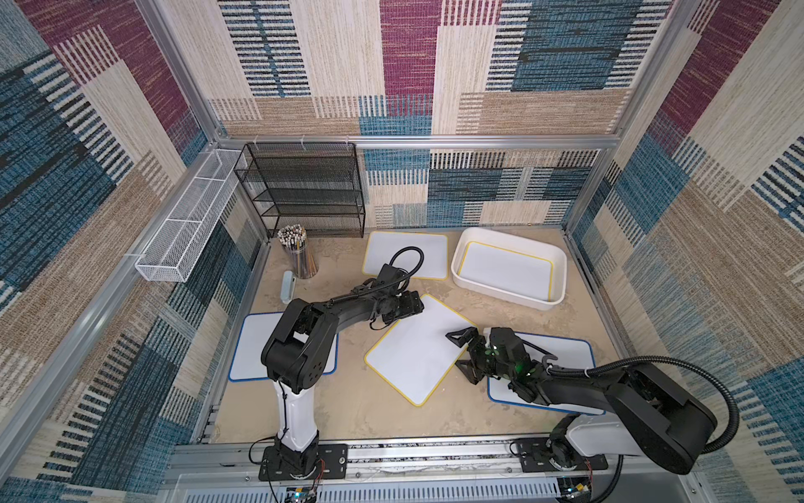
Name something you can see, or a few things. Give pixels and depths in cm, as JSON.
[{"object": "pencil cup holder", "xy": [292, 237], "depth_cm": 95.9}, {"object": "white wire basket", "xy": [171, 255], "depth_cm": 71.5}, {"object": "black mesh shelf rack", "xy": [315, 186], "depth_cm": 111.5}]
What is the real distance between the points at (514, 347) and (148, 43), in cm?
105.5
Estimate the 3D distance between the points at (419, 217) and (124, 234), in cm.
86.6
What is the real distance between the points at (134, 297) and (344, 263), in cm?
59.2
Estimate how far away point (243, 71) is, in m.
0.814
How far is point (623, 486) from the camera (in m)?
0.717
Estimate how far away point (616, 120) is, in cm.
94.2
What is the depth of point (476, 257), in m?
1.133
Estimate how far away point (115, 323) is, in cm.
62.6
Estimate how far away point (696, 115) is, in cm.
71.3
